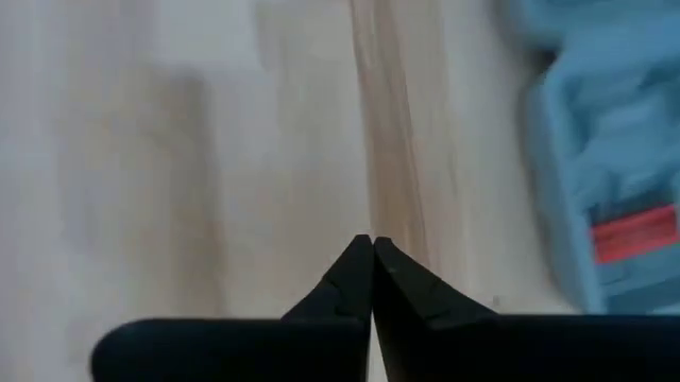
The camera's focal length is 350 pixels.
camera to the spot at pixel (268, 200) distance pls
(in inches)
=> 6.3 inches
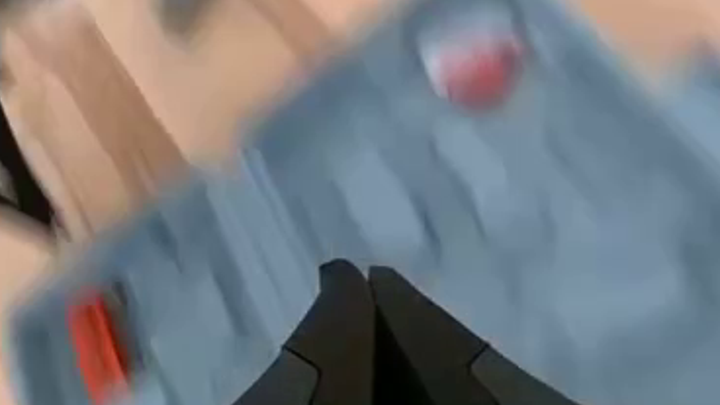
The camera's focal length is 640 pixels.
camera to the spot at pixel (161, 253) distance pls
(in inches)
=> 10.0 inches
